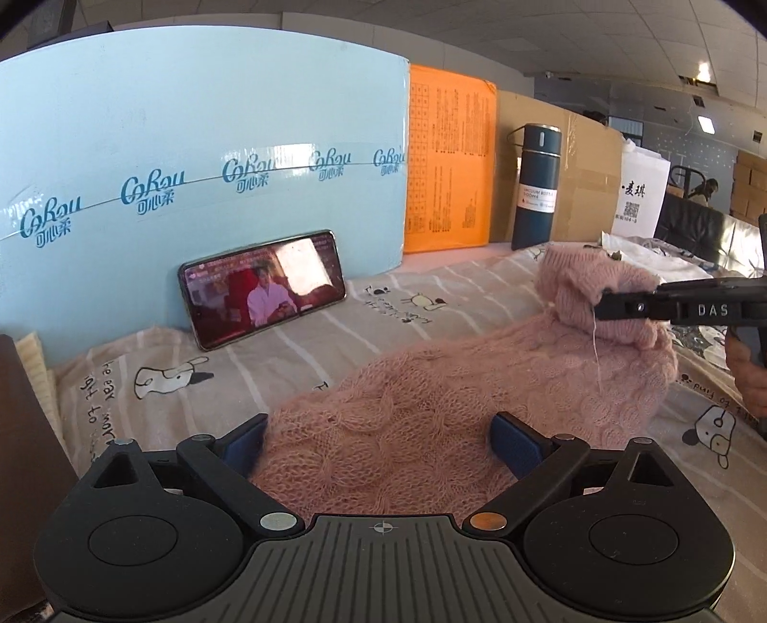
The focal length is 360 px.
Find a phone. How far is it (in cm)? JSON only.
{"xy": [238, 293], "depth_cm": 28.7}
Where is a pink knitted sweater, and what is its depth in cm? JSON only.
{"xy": [395, 440], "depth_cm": 16.1}
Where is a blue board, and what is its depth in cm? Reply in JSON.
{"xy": [153, 150], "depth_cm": 20.2}
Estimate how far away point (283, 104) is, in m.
0.264
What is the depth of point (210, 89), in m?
0.213
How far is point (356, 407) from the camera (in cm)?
17.4
